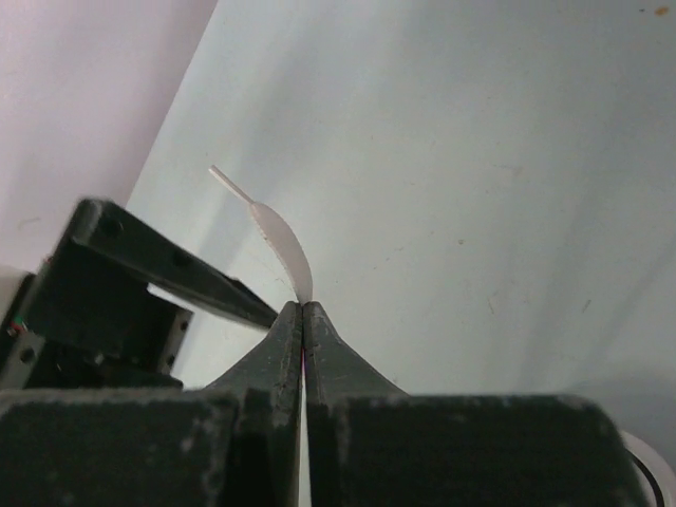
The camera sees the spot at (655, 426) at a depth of 0.304 metres.
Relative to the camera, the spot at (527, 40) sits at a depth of 0.385 metres.
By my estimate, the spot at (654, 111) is 0.327 metres from the camera.
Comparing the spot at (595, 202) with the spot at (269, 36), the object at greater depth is the spot at (269, 36).
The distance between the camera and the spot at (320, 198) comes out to 0.492 metres.
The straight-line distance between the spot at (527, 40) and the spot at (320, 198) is 0.236 metres.
